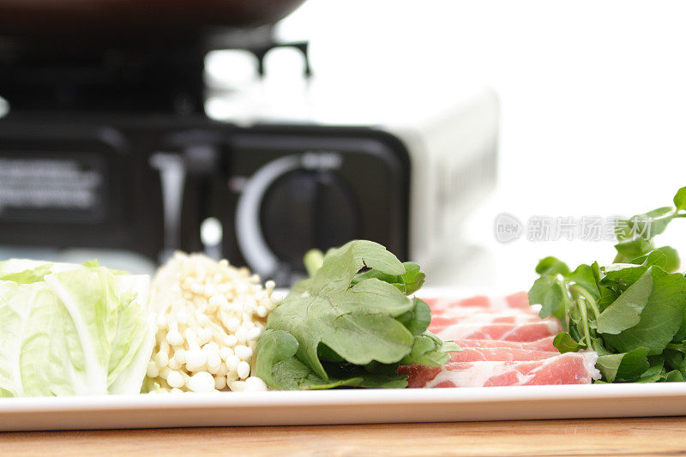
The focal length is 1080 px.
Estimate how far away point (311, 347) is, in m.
0.484
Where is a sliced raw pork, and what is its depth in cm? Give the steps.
Pixel: (508, 373)
Endpoints: (401, 373), (595, 368)
Size in the image = √((595 - 401)² + (373 - 368)²) = 194 px
True size ≈ 8.9 cm
Depth = focal length · true size / size in the image = 1080 · 8.9 / 194 = 49.5 cm
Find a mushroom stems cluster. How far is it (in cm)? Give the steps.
Pixel: (207, 324)
Endpoints: (202, 391), (211, 259)
Size in the image = √((211 - 202)² + (391 - 259)²) = 132 px
True size ≈ 6.5 cm
Depth = focal length · true size / size in the image = 1080 · 6.5 / 132 = 53.2 cm
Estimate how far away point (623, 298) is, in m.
0.498
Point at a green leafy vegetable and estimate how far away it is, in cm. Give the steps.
Pixel: (350, 324)
Endpoints: (257, 357), (420, 300)
Size in the image = √((420 - 257)² + (357 - 300)²) = 173 px
True size ≈ 7.8 cm
Depth = focal length · true size / size in the image = 1080 · 7.8 / 173 = 48.7 cm
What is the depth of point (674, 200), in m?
0.530
